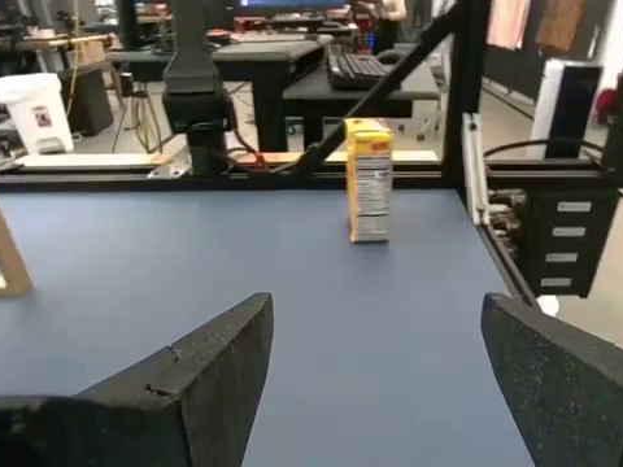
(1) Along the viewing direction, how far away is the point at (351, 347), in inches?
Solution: 12.9
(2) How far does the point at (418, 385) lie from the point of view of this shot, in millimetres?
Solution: 289
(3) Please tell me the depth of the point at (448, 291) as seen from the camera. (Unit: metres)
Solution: 0.380
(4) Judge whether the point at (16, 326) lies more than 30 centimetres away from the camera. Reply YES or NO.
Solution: YES
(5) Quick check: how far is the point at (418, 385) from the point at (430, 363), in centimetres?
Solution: 2.4
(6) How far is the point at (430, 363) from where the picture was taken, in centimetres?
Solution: 30.6
